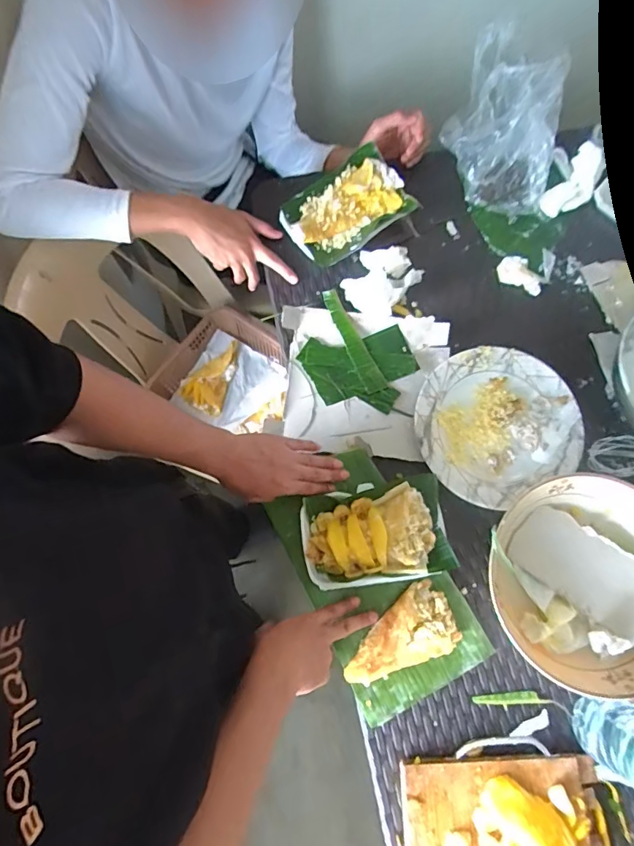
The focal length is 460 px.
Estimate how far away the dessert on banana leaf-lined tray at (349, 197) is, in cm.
71.8
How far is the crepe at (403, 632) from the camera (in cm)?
57.7
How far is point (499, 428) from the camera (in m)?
0.64
